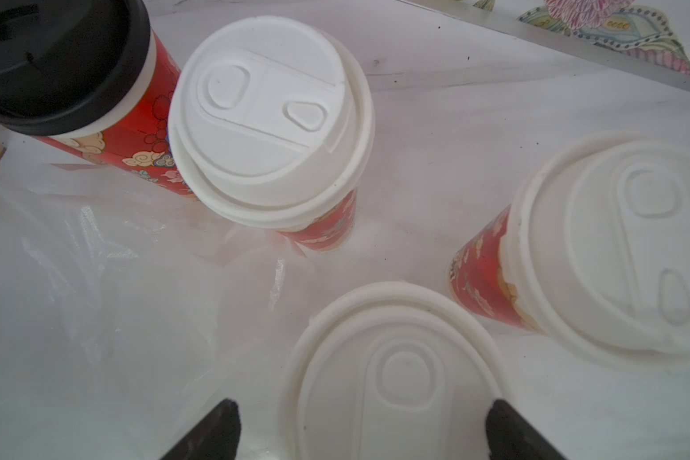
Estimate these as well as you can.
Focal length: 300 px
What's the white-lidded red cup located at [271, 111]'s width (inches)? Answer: 3.2
